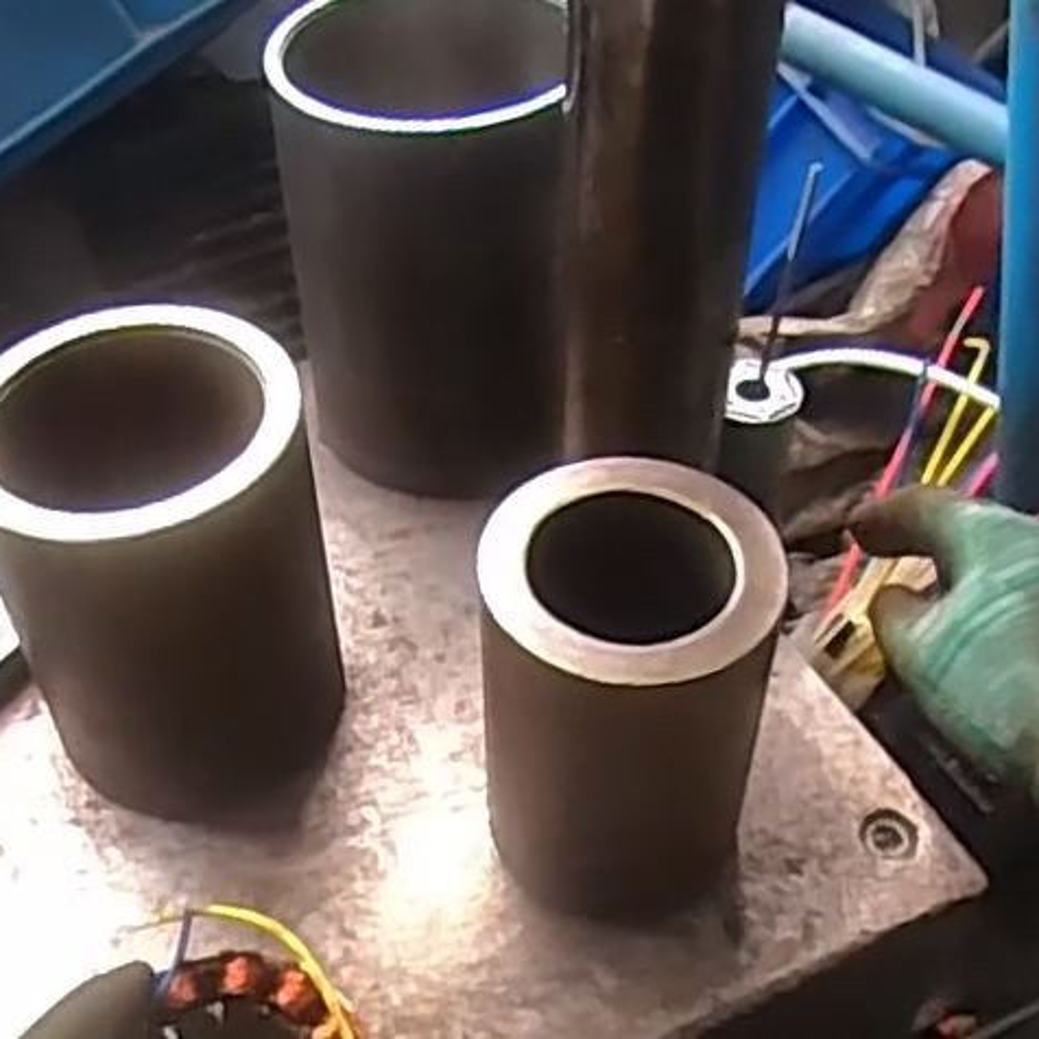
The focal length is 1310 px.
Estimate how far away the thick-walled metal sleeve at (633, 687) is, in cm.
43.1
